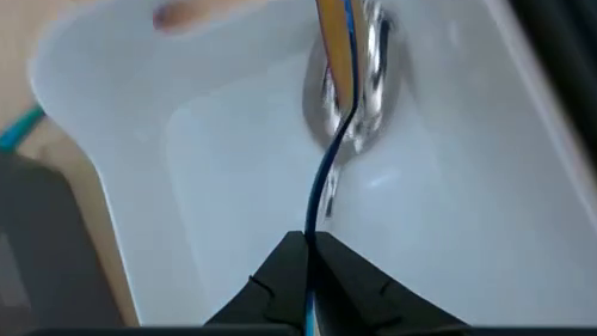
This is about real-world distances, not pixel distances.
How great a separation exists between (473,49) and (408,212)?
0.081 metres

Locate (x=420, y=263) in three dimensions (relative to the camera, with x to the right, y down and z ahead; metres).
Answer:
(0.053, 0.042, 0.170)

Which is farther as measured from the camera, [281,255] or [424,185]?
[424,185]

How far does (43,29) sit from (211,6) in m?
0.139

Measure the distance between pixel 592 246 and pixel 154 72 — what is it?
7.60 inches

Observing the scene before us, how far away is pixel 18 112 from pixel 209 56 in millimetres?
130

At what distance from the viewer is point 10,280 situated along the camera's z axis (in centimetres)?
19.1

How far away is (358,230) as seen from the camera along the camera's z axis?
0.175m

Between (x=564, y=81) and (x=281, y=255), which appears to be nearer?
(x=281, y=255)

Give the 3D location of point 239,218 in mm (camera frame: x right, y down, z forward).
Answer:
(-29, 24, 182)

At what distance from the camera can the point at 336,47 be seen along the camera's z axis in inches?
4.18

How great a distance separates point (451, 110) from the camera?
0.591 ft

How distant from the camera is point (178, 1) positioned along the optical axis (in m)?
0.131

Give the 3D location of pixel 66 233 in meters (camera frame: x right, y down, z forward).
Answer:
(-0.123, 0.035, 0.192)

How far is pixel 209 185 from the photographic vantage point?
18.6 centimetres

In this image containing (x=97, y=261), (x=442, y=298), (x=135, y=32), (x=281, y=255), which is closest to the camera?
(x=281, y=255)

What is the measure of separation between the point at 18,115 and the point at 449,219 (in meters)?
0.232

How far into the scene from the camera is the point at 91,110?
134mm

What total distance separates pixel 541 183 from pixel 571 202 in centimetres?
1.4

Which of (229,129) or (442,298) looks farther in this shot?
(229,129)

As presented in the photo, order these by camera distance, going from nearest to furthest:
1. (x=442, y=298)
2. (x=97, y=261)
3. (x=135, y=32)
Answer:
1. (x=135, y=32)
2. (x=442, y=298)
3. (x=97, y=261)

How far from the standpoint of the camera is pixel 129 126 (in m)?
0.158

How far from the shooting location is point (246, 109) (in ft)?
0.620
